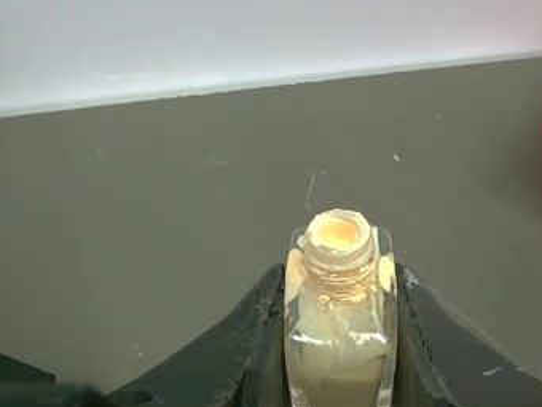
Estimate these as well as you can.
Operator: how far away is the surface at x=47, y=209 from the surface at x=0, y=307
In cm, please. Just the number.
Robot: 8.1
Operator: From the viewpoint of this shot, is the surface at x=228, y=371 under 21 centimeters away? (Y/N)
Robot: Y
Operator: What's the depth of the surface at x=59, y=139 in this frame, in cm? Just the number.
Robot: 48.8
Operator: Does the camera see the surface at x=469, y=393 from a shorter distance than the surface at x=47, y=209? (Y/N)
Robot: Y
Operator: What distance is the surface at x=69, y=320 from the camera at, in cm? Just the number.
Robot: 36.4
